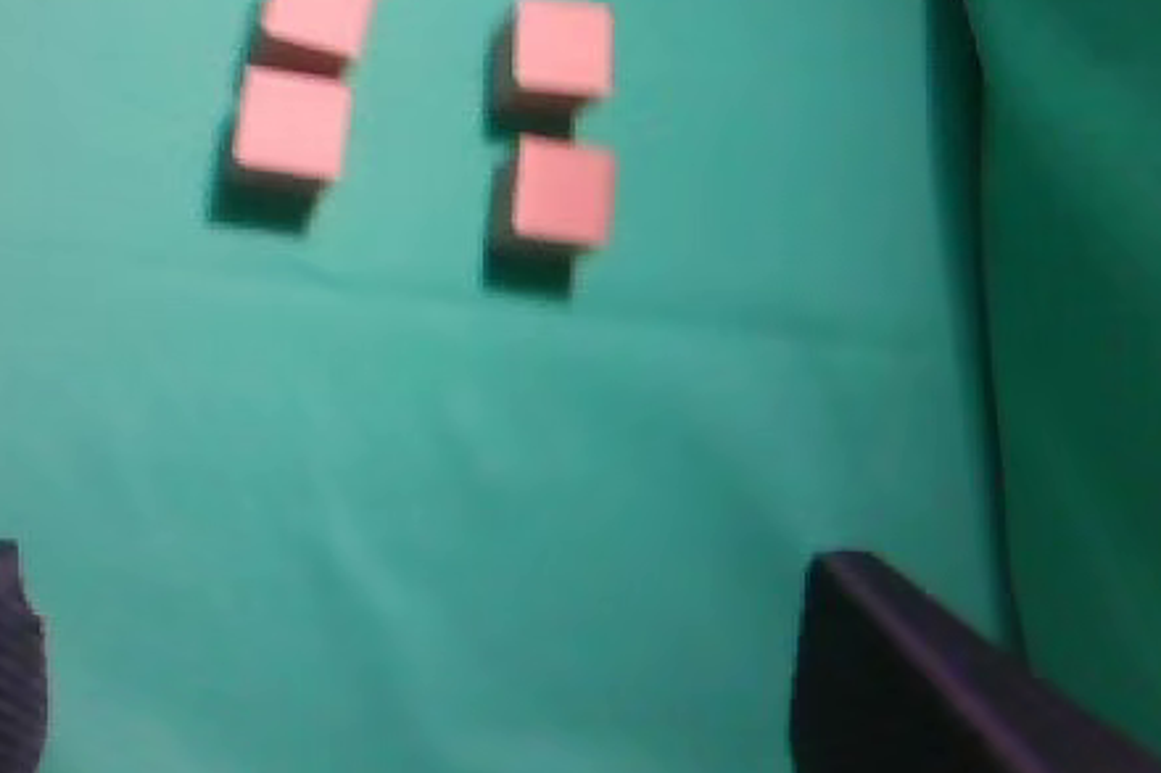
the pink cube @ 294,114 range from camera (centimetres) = 36.5
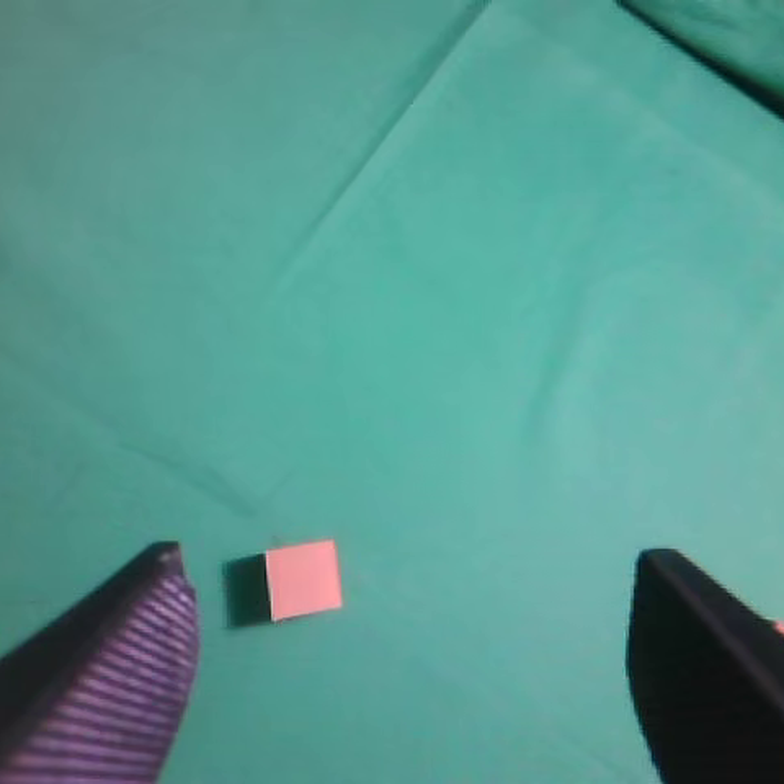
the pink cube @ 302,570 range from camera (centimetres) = 34.9
